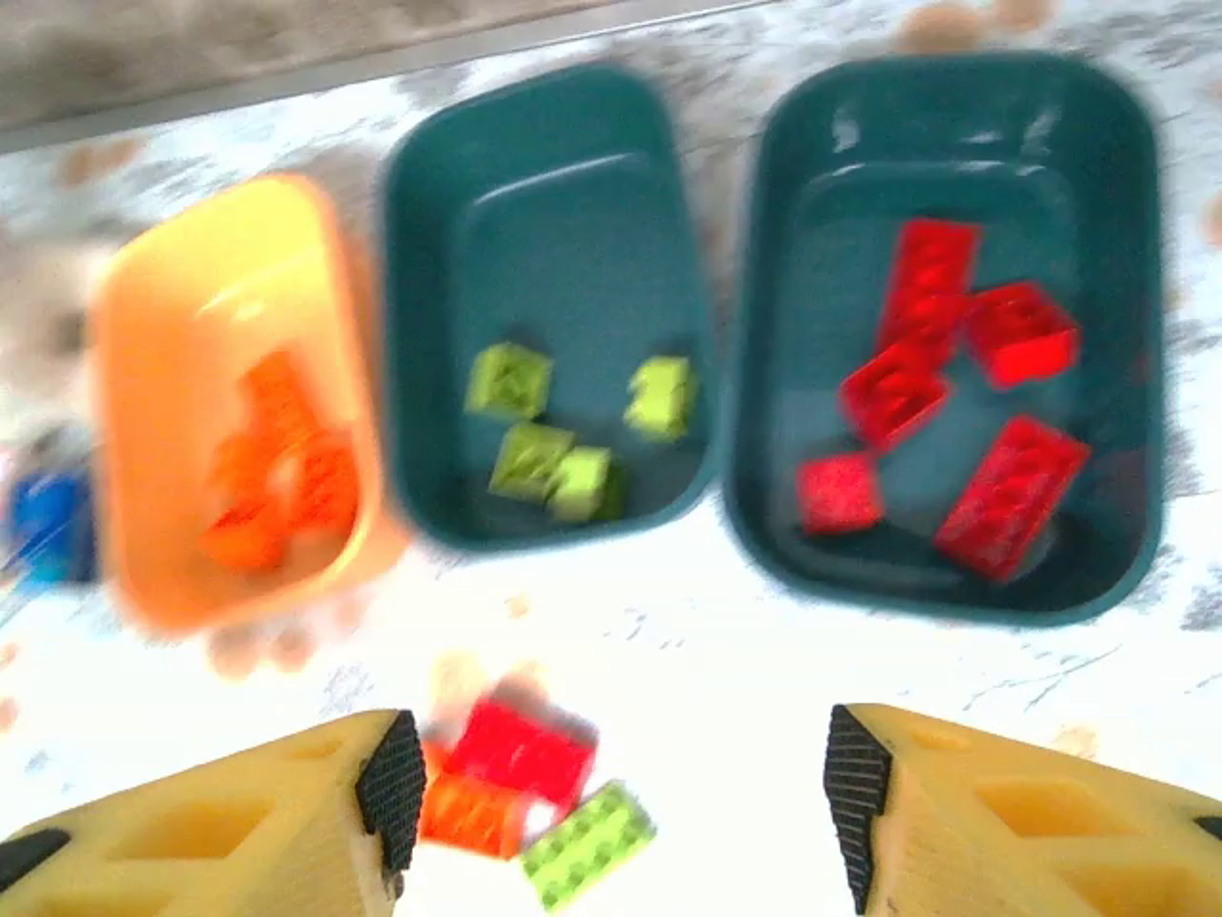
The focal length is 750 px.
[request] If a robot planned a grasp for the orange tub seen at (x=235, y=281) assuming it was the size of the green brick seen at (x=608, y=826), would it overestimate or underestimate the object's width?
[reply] Underestimate
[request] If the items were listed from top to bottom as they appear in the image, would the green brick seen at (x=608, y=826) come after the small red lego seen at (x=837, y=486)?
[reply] Yes
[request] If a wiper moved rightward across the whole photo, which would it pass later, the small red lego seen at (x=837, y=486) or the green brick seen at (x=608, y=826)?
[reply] The small red lego
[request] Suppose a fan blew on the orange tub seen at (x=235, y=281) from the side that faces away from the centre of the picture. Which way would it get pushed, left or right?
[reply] Right
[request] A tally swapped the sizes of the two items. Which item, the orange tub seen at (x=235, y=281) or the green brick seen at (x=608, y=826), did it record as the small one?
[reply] The orange tub
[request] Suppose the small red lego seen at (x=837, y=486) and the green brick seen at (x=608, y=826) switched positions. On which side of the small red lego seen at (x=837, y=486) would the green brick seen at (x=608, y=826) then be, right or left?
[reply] Right
